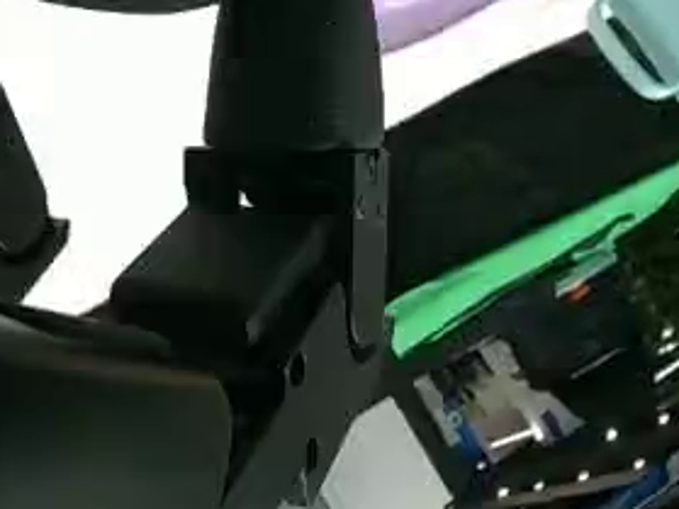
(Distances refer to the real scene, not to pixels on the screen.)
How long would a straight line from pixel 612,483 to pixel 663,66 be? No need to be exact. 496cm
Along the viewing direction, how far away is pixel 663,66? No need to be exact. 53cm
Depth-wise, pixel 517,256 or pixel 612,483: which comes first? pixel 517,256
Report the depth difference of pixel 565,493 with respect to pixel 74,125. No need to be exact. 492cm
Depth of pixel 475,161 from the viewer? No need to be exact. 98cm
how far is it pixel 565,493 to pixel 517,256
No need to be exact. 454cm
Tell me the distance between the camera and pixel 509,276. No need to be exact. 107cm
